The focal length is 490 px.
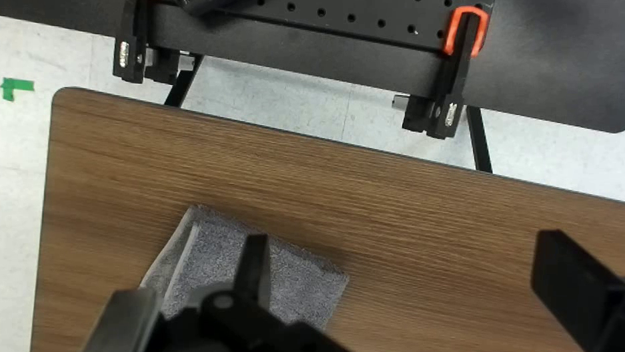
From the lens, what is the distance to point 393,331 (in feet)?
1.693

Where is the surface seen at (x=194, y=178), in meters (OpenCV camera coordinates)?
(-0.116, 0.003, 0.486)

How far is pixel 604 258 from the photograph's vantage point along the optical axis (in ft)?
1.624

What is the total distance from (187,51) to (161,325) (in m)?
0.365

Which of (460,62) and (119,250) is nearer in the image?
(460,62)

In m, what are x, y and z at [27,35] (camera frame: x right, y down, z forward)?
(-0.646, -0.318, 1.138)

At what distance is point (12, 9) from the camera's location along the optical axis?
0.436m

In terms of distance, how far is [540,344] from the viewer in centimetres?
51.4

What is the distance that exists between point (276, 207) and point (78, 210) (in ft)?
0.657

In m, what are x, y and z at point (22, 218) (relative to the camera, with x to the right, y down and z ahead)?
(-0.720, 0.105, 1.228)

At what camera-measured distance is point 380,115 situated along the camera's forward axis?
46.02 inches

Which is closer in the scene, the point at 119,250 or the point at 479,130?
the point at 119,250

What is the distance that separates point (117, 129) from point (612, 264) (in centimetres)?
51.6

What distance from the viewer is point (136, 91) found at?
115.8cm

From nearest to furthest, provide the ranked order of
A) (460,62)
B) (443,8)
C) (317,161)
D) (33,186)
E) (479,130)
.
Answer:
(460,62)
(443,8)
(317,161)
(479,130)
(33,186)

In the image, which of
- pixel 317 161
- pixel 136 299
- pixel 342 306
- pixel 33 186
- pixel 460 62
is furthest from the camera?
pixel 33 186

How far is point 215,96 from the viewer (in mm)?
1170

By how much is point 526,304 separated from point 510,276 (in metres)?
0.037

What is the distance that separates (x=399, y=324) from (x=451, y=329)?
0.186 ft

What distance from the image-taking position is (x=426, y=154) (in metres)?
1.189

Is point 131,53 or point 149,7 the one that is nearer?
point 131,53

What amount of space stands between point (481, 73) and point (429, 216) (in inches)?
5.73

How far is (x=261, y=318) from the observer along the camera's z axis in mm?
106
